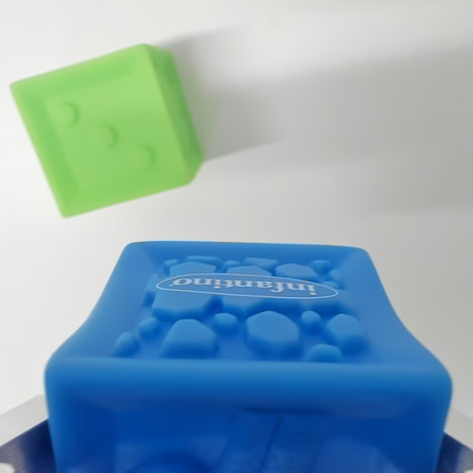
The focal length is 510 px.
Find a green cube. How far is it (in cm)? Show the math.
Position in the image: (107, 129)
Opposite edges: (88, 60), (130, 199)
Span in pixels = sqrt((130 - 88)^2 + (199 - 60)^2) = 145 px
Actual span: about 5.4 cm
Distance from the camera = focal length * actual span / span in pixels = 510 * 5.4 / 145 = 19.0 cm
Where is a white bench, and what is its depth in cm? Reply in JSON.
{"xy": [447, 117], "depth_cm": 24.8}
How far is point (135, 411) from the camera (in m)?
0.072
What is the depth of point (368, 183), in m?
0.257
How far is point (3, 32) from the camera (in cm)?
23.9
